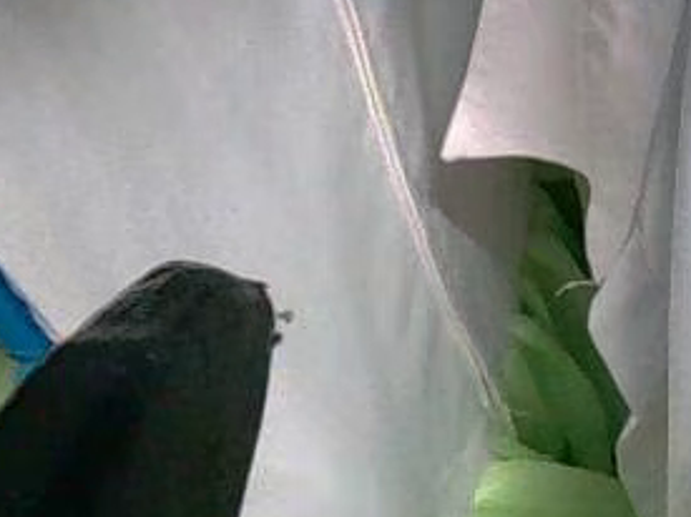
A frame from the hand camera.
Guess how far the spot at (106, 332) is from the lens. 8.4 centimetres
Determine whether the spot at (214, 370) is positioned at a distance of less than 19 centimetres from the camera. yes
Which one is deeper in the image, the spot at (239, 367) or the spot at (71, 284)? the spot at (71, 284)
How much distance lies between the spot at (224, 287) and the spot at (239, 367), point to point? 0.8 centimetres
